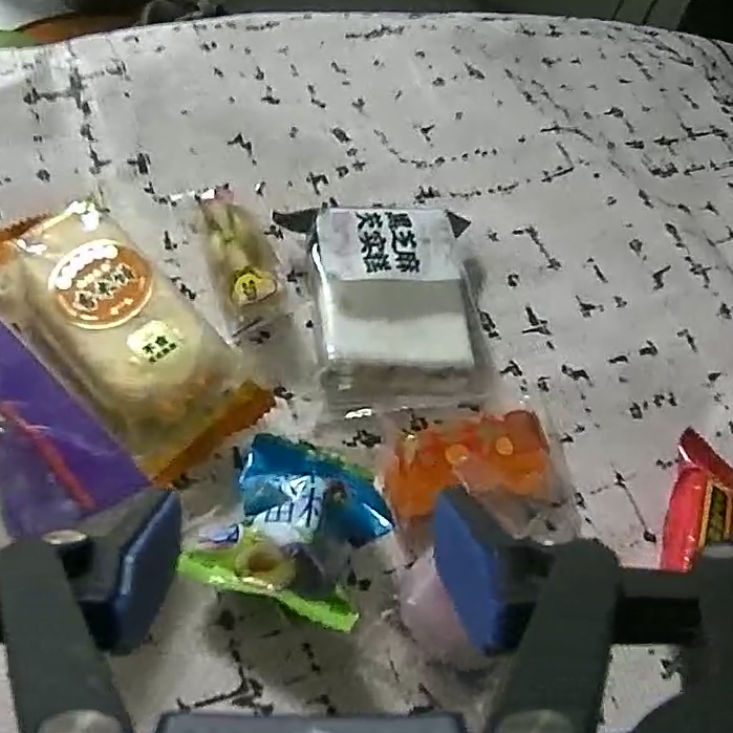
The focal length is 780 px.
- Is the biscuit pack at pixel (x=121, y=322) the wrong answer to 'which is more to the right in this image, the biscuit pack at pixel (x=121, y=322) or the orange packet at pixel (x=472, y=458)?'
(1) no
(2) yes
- (2) yes
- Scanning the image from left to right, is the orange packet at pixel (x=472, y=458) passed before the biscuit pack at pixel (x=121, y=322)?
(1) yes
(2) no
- (2) no
